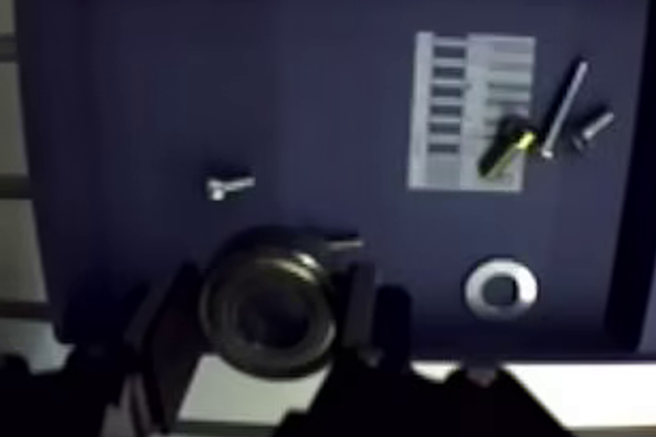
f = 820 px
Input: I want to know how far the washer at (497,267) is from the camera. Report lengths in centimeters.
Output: Around 27 cm.
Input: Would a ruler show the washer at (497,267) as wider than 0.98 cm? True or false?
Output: True.
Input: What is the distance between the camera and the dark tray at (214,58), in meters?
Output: Around 0.24 m.
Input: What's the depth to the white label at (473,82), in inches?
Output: Around 10 in.
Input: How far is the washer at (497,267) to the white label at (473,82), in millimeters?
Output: Around 62 mm.
